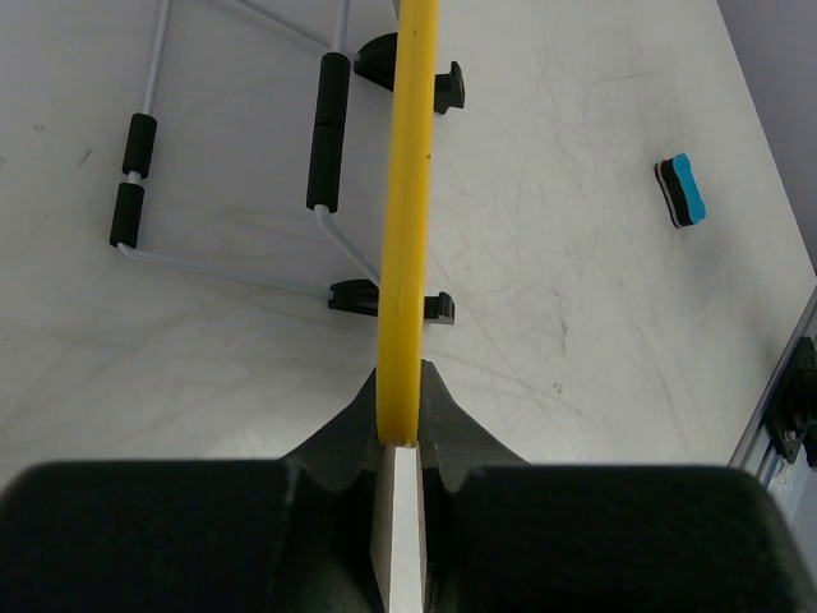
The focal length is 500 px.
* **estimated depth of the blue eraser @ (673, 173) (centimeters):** 49.6
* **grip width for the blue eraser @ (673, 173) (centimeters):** 3.2
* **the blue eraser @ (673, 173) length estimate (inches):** 2.7
